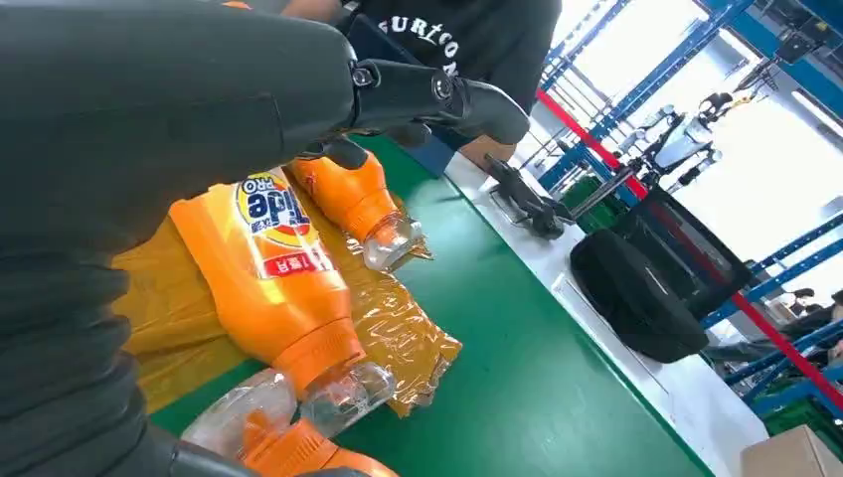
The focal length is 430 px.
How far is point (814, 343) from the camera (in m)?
2.056
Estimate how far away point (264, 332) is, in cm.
23.5
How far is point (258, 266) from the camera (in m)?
0.242
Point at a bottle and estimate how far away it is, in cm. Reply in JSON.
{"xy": [282, 297], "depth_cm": 23.9}
